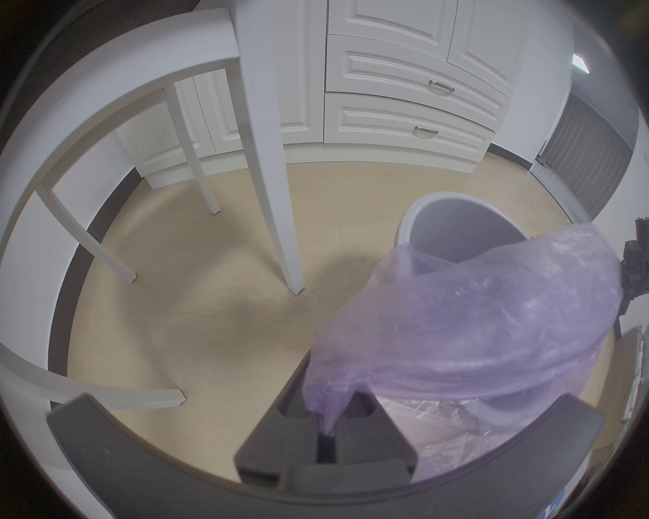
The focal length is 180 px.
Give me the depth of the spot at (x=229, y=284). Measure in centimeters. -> 35.2
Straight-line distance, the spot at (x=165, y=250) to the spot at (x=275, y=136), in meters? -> 0.516
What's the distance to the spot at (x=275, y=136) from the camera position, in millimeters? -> 113
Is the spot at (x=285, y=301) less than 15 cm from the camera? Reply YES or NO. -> NO
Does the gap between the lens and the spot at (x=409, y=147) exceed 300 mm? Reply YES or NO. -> YES
